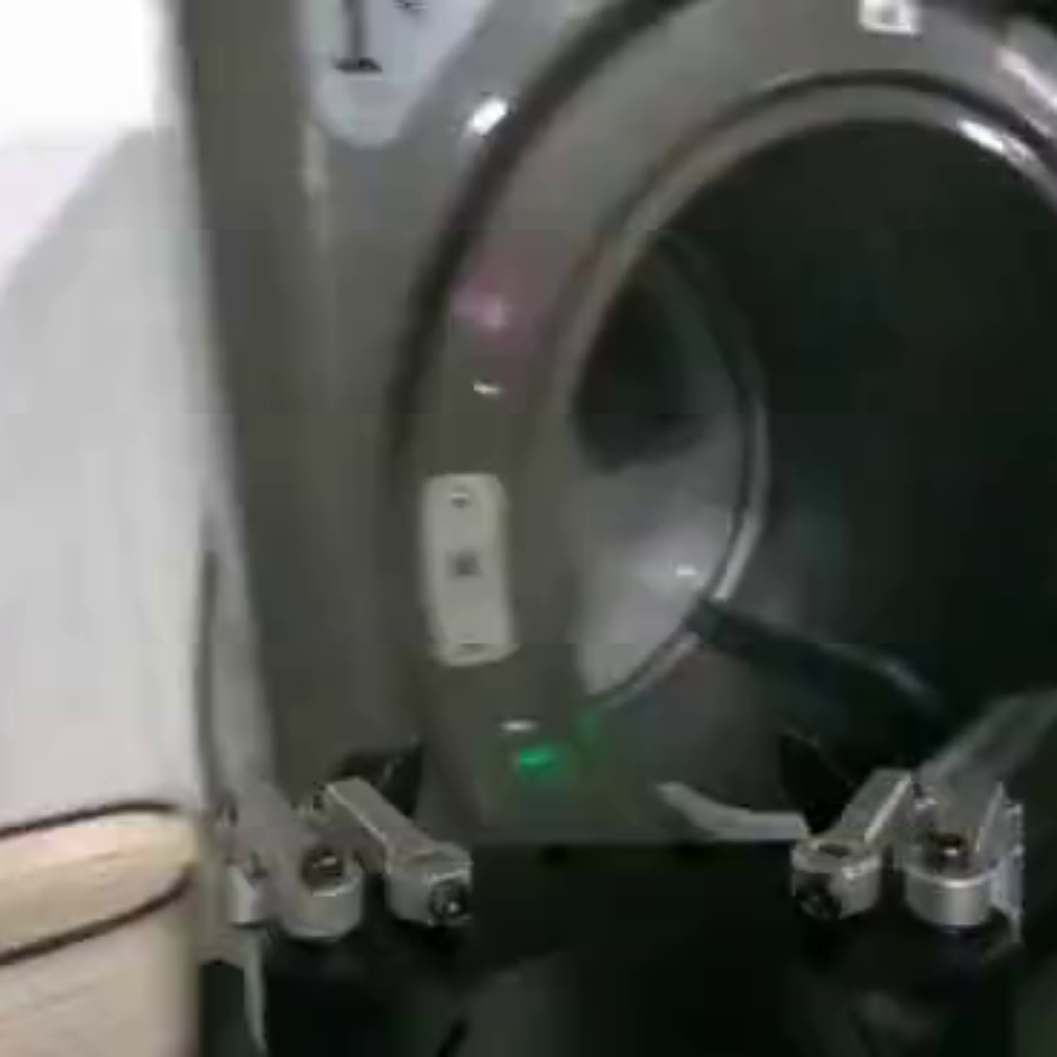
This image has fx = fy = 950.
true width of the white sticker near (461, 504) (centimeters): 3.7
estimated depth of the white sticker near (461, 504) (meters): 0.433
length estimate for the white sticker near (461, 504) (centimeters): 8.9
